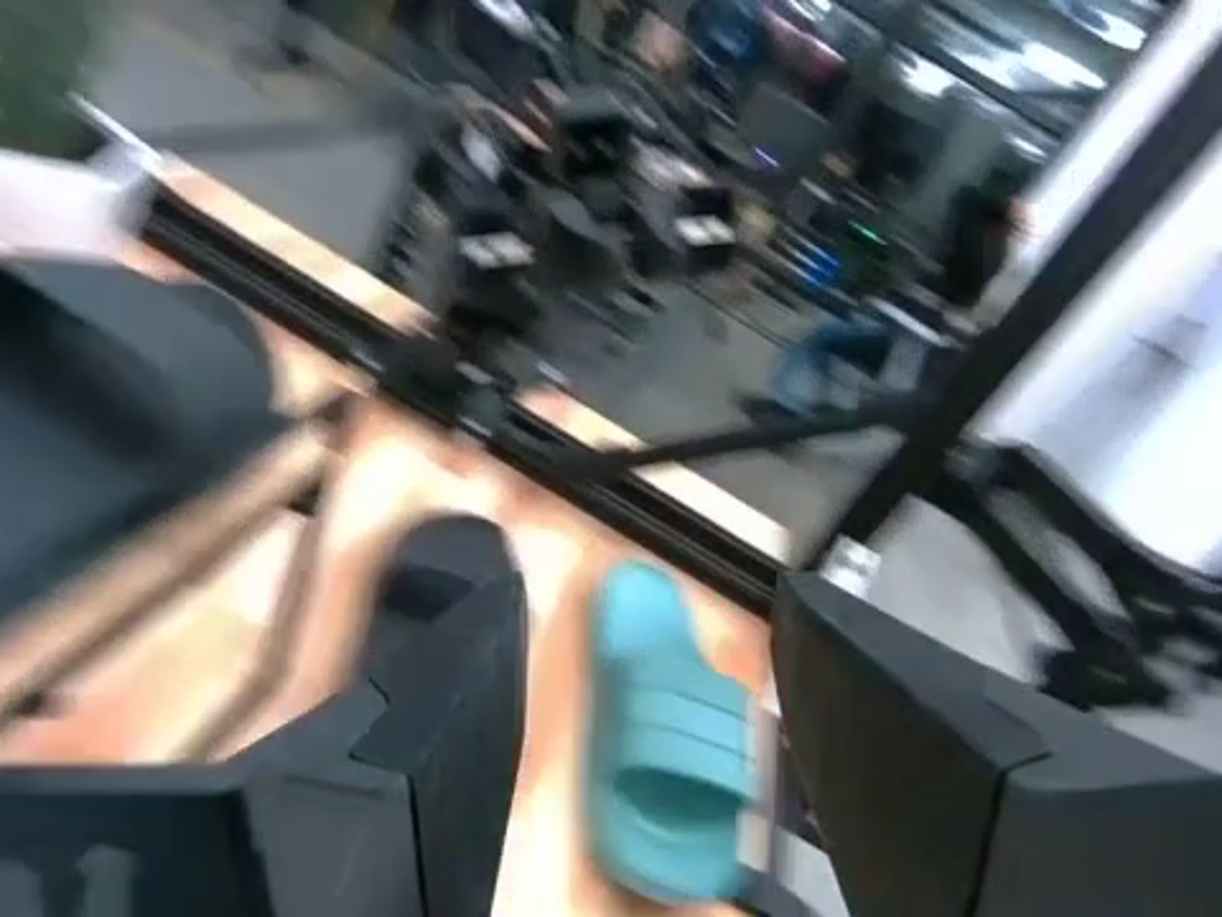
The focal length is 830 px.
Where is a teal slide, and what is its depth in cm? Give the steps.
Position in the image: (670, 760)
Opposite edges: (590, 730), (746, 736)
Apparent size = √((746 − 590)² + (736 − 730)²) = 156 px
Physical size ≈ 9.5 cm
Depth = focal length × physical size / apparent size = 830 × 9.5 / 156 = 50.5 cm
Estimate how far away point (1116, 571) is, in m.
0.722
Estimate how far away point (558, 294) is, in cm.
52.2
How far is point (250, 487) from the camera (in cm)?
31.4
